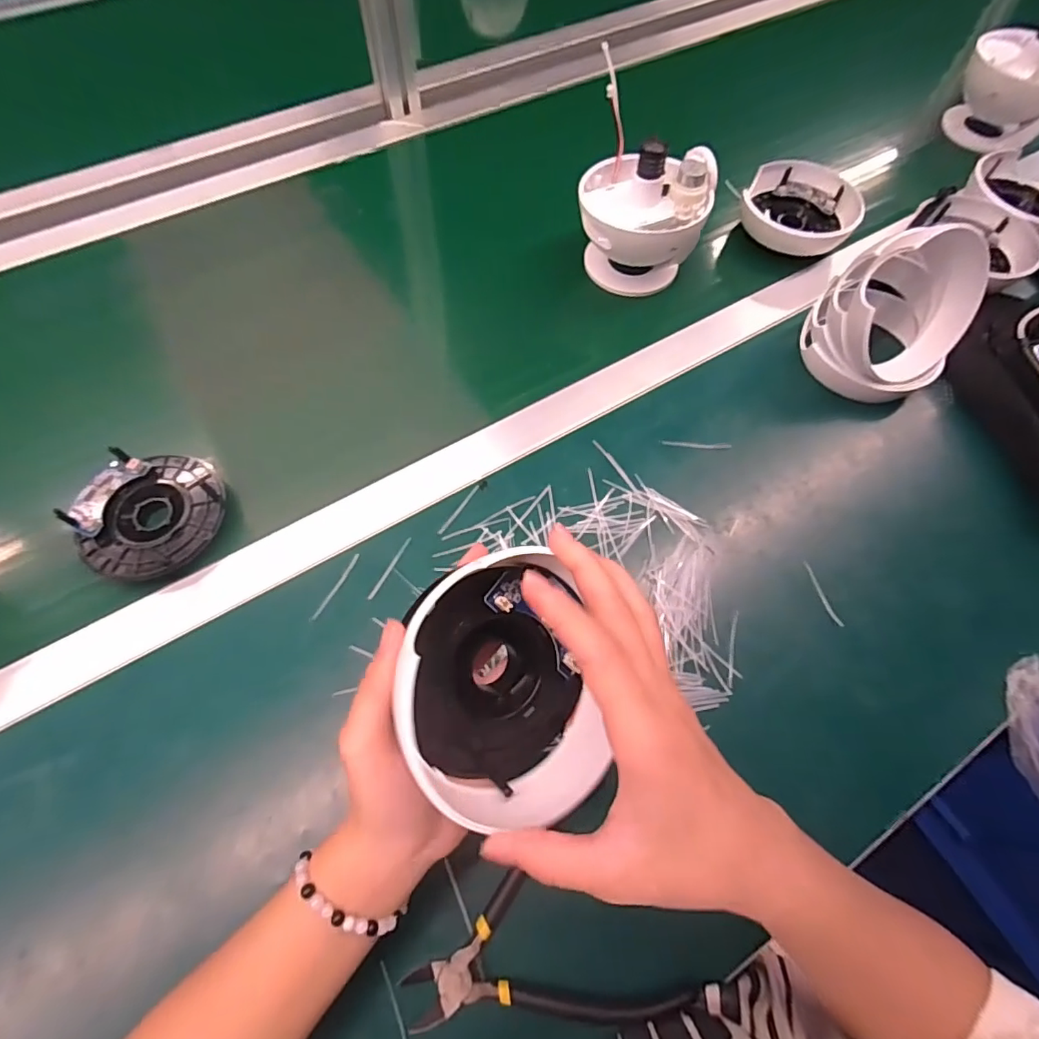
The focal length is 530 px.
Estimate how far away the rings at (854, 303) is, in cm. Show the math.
Endpoints: (954, 223), (849, 399)
Physical span ≈ 17.2 cm
Span in pixels = √((954 - 849)² + (399 - 223)²) = 205 px
Depth = focal length × physical span / span in pixels = 530 × 17.2 / 205 = 44.5 cm
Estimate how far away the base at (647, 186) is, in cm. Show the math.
Endpoints: (603, 42), (642, 296)
Physical span ≈ 24.2 cm
Span in pixels = √((642 - 603)² + (296 - 42)²) = 257 px
Depth = focal length × physical span / span in pixels = 530 × 24.2 / 257 = 49.9 cm
